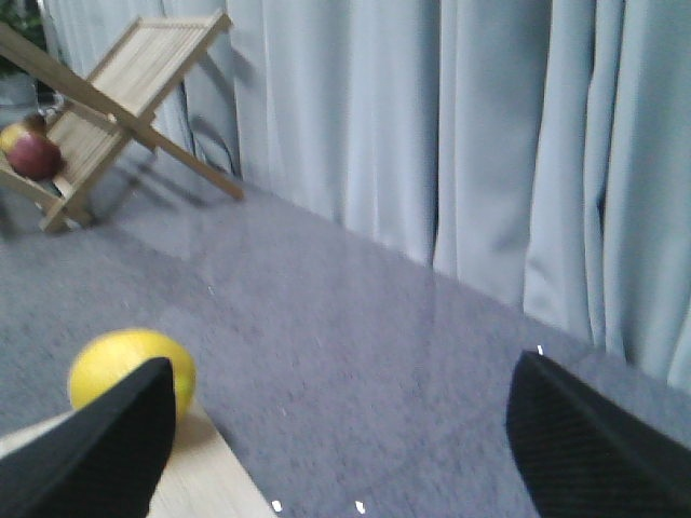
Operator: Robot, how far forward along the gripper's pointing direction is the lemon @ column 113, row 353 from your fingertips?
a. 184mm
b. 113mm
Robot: a
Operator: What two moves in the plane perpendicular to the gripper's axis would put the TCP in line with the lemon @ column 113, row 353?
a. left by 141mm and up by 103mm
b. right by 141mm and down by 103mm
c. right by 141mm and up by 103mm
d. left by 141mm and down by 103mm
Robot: d
